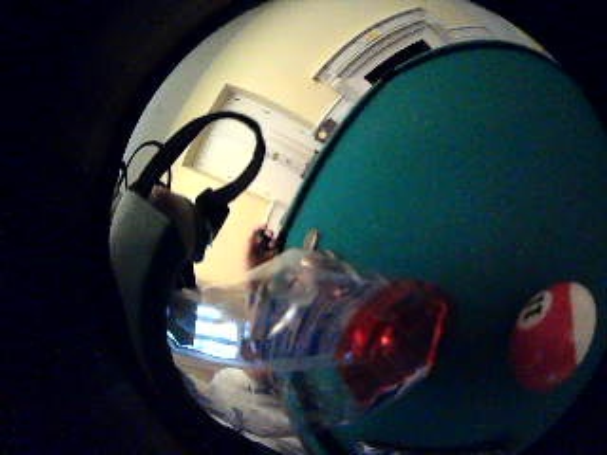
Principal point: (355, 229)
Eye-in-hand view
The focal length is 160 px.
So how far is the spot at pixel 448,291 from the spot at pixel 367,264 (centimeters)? I get 11.1 cm.
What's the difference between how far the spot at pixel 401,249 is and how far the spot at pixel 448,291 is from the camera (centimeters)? About 5.7 cm further away.
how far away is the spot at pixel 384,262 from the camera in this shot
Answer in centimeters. It's roughly 17.8 cm from the lens.
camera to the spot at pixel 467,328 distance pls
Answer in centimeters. It's 8.2 cm away.
